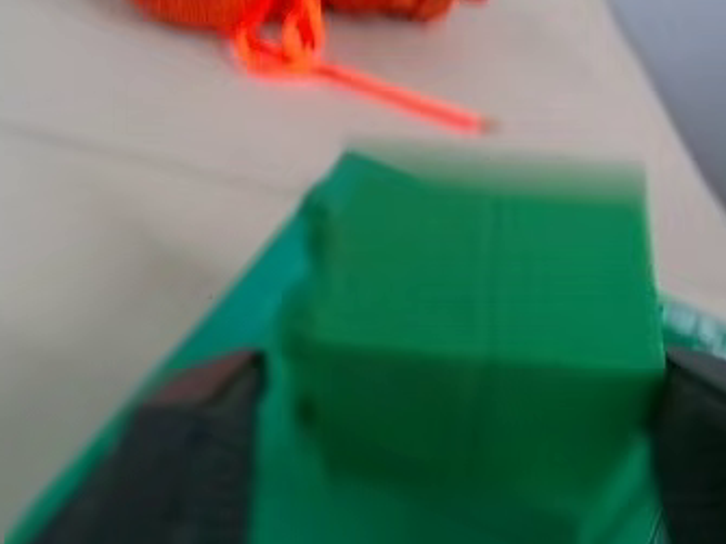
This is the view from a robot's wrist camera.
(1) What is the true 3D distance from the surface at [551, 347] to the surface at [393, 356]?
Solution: They're about 0.7 in apart.
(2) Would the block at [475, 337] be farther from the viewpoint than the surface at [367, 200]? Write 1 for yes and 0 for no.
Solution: 0
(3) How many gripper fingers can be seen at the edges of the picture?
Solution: Two
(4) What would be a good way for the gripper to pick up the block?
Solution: Grip it gently by two opposite sides.
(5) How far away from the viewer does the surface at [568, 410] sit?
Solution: 3.9 in, roughly.
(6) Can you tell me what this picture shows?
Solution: A blurry close-up of a green block above a flat green surface, with dark gripper fingers at the lower edges and a bright orange cord on a pale surface behind.
